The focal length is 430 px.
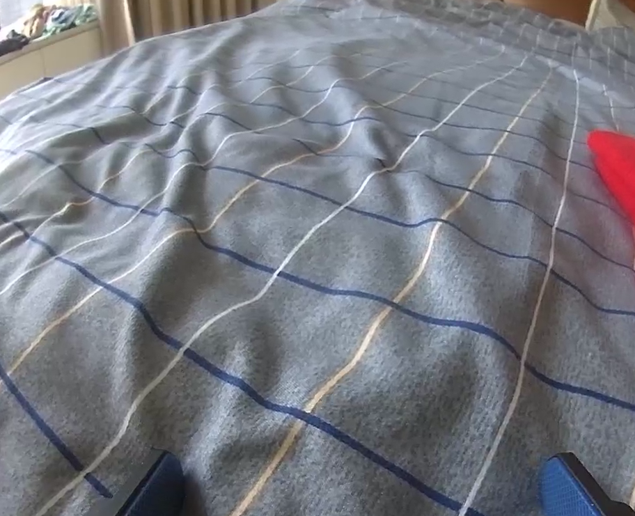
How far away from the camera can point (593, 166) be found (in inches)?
10.18

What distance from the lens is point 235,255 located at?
0.173m

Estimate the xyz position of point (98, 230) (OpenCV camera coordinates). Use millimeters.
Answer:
(-107, -17, 191)

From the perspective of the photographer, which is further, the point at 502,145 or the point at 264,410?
the point at 502,145

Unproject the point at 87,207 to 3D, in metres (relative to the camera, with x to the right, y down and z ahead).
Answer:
(-0.127, -0.032, 0.213)

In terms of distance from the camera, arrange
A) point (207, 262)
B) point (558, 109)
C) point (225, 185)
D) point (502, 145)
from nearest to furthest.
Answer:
point (207, 262) < point (225, 185) < point (502, 145) < point (558, 109)

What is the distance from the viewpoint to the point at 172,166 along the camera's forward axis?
0.238 meters

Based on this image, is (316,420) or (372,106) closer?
(316,420)

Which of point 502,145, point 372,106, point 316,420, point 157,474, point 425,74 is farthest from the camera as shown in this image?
point 425,74

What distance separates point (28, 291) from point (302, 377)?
0.402ft

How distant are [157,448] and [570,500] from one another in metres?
0.103

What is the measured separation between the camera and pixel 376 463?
98mm

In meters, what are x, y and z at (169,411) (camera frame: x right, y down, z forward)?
(-0.042, 0.040, 0.108)

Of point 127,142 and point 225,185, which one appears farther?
point 127,142

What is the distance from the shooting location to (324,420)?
10.8cm

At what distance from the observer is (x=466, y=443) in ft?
0.330

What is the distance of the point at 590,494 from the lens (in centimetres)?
6.7

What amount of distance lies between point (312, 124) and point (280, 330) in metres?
0.192

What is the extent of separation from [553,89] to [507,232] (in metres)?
0.410

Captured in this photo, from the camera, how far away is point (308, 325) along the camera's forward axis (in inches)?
5.51

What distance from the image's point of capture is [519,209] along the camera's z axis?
7.82 inches

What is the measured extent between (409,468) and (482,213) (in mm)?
134

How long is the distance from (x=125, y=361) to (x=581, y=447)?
139 millimetres
